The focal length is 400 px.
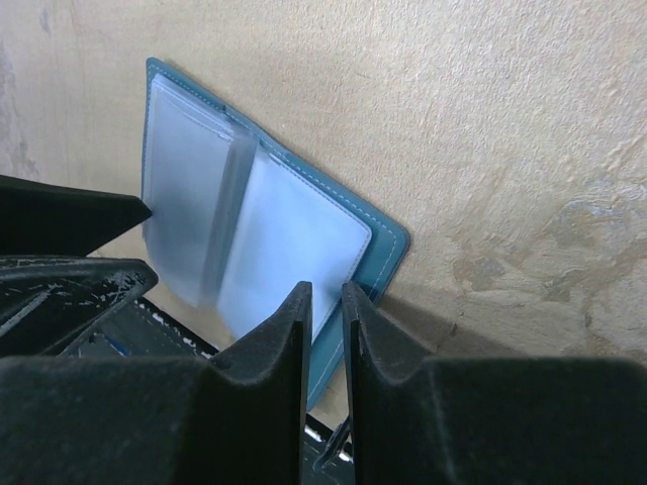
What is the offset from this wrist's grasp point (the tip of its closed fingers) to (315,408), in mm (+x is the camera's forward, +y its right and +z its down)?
(42, -6, 62)

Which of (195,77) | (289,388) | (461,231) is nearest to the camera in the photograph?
(289,388)

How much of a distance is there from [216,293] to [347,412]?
0.09 metres

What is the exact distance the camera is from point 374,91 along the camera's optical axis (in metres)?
0.13

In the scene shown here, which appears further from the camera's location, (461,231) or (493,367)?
(461,231)

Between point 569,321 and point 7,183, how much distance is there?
8.91 inches

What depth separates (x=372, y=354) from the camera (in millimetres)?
80

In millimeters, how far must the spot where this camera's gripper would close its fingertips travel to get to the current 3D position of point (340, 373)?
46

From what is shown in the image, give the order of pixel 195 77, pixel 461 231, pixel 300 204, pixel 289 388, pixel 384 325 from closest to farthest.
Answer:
pixel 289 388 < pixel 384 325 < pixel 461 231 < pixel 300 204 < pixel 195 77

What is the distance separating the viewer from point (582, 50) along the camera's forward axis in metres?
0.09

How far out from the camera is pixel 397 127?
0.13m

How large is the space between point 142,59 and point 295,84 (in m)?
0.11

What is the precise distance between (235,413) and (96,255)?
1.078 feet

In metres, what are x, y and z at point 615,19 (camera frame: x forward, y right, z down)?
(0.087, 0.063, -0.051)

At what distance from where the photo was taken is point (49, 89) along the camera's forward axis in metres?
0.30

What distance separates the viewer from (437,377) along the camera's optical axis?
3.5 centimetres

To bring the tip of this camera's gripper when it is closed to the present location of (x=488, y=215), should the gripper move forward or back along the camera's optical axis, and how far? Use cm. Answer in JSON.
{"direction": "back", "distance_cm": 3.4}

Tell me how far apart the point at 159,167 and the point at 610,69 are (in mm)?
183

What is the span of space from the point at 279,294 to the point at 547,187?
0.11 metres

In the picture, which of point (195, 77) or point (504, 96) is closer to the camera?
point (504, 96)

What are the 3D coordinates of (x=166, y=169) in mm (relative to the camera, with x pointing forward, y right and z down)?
(192, -80, -38)

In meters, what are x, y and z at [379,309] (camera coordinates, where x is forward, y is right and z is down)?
(0.151, 0.019, 0.023)

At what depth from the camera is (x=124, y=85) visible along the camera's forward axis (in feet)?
0.75

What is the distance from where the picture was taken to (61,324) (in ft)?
0.49

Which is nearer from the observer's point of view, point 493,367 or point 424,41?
point 493,367

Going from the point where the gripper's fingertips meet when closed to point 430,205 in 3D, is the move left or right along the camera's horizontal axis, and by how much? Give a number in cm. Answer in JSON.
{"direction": "right", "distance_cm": 3.3}

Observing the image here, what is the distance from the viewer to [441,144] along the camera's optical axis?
11.9 cm
